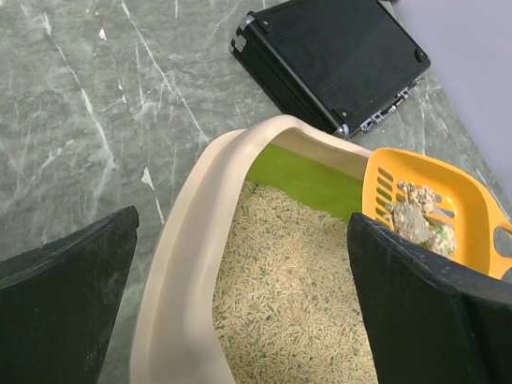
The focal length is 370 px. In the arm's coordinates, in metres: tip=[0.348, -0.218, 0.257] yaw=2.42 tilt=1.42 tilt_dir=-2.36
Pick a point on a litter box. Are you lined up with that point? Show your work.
Litter box: at (181, 267)
Where the gripper would land, going straight down: (171, 284)
Gap right in the picture ≈ 0.004 m
Gap up in the picture ≈ 0.012 m
Picture right, in the arm's axes = (cos(yaw), sin(yaw)) = (cos(2.42), sin(2.42)) = (-0.751, 0.661)
Picture up, in the arm's axes = (-sin(yaw), cos(yaw)) = (-0.661, -0.751)
Move = gap right · picture right + gap up · picture up = 0.004 · (-0.751, 0.661) + 0.012 · (-0.661, -0.751) = (-0.011, -0.006) m
Target = tip + move = (0.348, -0.218) + (-0.011, -0.006) = (0.337, -0.224) m
Length of the move = √((-0.011)² + (-0.006)²) = 0.013 m
Lined up (within 0.02 m)? 0.013 < 0.02, so yes
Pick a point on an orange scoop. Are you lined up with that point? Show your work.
Orange scoop: at (477, 219)
Where the gripper would land, going straight down: (171, 284)
Gap right in the picture ≈ 0.213 m
Gap up in the picture ≈ 0.054 m
Picture right, in the arm's axes = (cos(yaw), sin(yaw)) = (cos(2.42), sin(2.42)) = (-0.751, 0.661)
Picture up, in the arm's axes = (-sin(yaw), cos(yaw)) = (-0.661, -0.751)
Move = gap right · picture right + gap up · picture up = 0.213 · (-0.751, 0.661) + 0.054 · (-0.661, -0.751) = (-0.196, 0.100) m
Target = tip + move = (0.348, -0.218) + (-0.196, 0.100) = (0.152, -0.118) m
Length of the move = √((-0.196)² + 0.100²) = 0.220 m
Lined up (within 0.02 m)? 0.220 ≥ 0.02, so no
